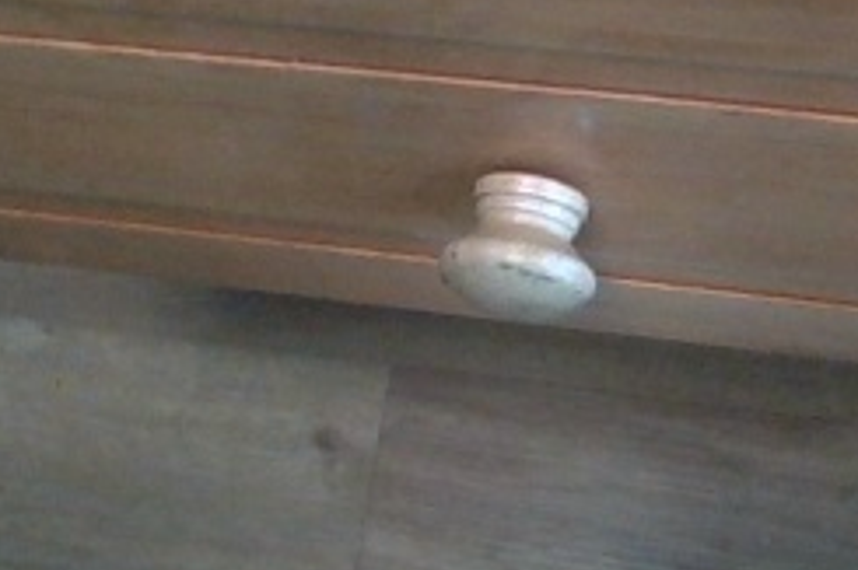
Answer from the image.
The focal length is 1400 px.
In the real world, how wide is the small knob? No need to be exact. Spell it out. two centimetres
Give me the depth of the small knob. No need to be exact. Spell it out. twenty-one centimetres
